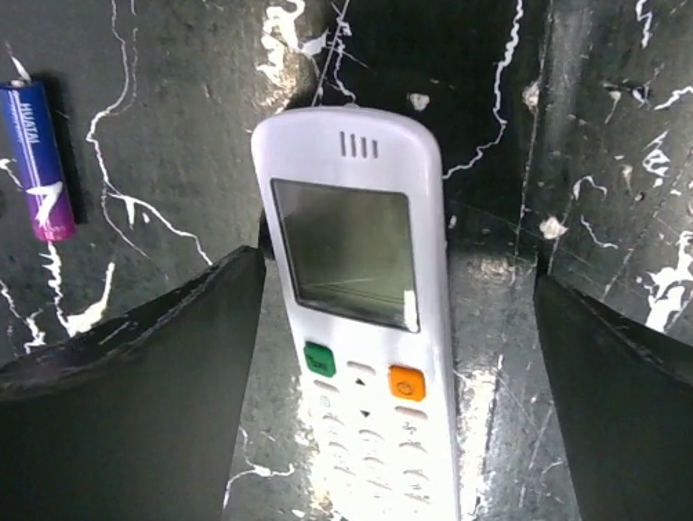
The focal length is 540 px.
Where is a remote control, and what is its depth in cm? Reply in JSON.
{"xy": [360, 355], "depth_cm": 13.7}
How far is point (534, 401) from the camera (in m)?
0.171
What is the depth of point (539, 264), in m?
0.149
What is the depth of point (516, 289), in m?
0.153
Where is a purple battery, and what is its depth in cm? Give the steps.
Location: (33, 155)
Edge pixels: (18, 79), (55, 240)
Span in pixels = √((55 − 18)² + (240 − 79)²) = 165 px
True span ≈ 4.4 cm
Distance from the camera = focal length × true span ÷ span in pixels = 540 × 4.4 ÷ 165 = 14.4 cm
